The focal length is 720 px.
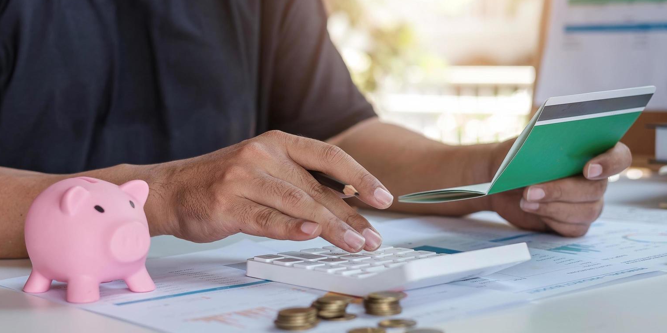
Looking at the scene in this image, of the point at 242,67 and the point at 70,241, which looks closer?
the point at 70,241

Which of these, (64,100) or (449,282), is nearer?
(449,282)

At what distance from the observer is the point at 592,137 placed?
81cm

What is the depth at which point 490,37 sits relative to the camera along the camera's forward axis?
6096mm

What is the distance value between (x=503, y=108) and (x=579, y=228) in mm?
3938

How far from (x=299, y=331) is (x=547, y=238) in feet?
1.63

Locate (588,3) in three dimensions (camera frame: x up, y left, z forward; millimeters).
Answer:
(382, -595, 1697)

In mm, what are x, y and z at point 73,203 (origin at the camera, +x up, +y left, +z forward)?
(-27, 192, 522)

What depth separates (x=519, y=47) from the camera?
5.98m

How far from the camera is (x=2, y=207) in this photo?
746 millimetres

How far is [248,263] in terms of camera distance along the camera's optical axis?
25.2 inches

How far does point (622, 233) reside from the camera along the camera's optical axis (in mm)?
889

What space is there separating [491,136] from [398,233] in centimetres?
221

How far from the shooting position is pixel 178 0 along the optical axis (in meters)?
1.21

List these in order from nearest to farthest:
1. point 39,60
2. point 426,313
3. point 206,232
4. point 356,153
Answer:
point 426,313 < point 206,232 < point 39,60 < point 356,153

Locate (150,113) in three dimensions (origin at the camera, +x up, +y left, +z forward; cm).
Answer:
(9, 31, 119)

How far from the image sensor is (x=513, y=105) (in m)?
4.65

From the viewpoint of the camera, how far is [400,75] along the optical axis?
4.83 m

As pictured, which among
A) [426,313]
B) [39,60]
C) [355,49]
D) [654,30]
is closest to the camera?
[426,313]

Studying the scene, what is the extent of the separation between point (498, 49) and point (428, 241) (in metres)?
5.52

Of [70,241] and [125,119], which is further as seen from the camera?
[125,119]

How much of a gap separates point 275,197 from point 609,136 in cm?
42

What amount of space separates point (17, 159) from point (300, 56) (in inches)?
22.5
